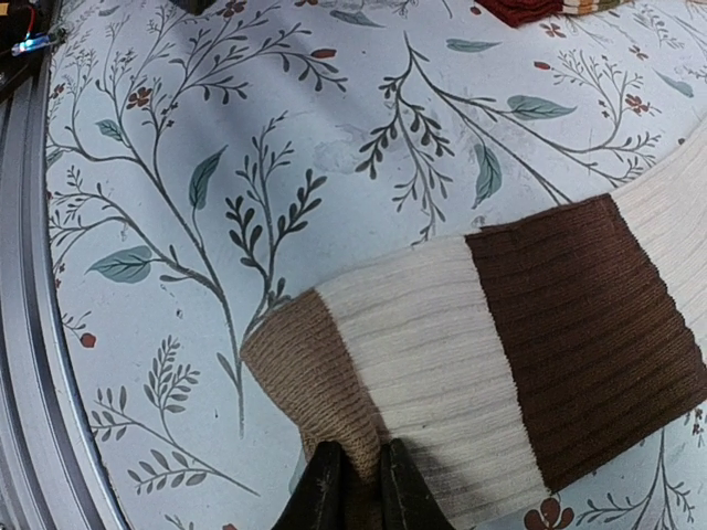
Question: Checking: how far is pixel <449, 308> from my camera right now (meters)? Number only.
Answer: 0.102

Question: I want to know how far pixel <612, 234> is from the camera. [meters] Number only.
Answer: 0.106

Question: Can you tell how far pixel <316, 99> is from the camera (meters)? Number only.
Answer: 0.143

